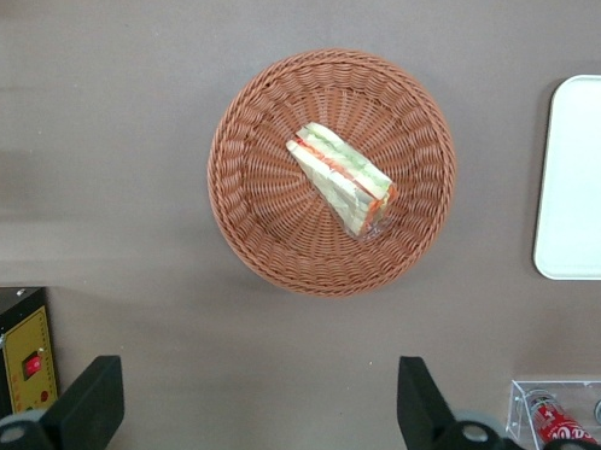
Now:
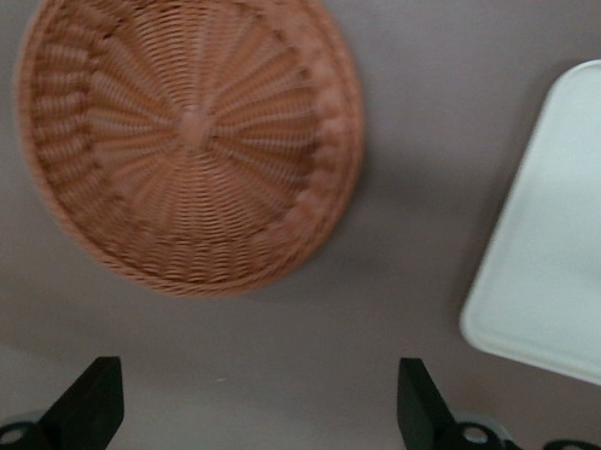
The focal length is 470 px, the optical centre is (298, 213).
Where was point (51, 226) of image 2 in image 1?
[219, 279]
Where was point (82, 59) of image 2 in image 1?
[241, 147]
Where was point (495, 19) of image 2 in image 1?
[508, 65]
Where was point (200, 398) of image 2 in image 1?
[357, 385]
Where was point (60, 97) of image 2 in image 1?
[231, 176]
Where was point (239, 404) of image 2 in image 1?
[388, 380]
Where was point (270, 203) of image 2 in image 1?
[390, 215]
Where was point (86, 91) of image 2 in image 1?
[244, 169]
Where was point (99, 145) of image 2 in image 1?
[257, 205]
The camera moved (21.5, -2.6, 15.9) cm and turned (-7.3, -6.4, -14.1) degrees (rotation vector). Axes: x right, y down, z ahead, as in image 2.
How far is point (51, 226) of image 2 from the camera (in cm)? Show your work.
Same point in image 1: (219, 279)
Lens distortion: small
With the camera's turn undone = (219, 279) rotated by (7.3, 6.4, 14.1) degrees = (266, 204)
Disparity in x = 266 - 51 = 215 px
Pixels from centre = 266 - 298 = -32 px
Depth = (focal length · move right - pixels from centre · move ahead) / disparity = (470 · 21.5 - (-32) · 15.9) / 215 = (10105 - (-508.8)) / 215 = 10613.8 / 215 = 49.4 cm
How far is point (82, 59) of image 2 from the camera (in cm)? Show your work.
Same point in image 1: (241, 147)
Lens distortion: small
With the camera's turn undone = (241, 147) rotated by (7.3, 6.4, 14.1) degrees = (318, 80)
Disparity in x = 318 - 82 = 236 px
Pixels from centre = 318 - 298 = 20 px
Depth = (focal length · move right - pixels from centre · move ahead) / disparity = (470 · 21.5 - 20 · 15.9) / 236 = (10105 - 318) / 236 = 9787 / 236 = 41.5 cm
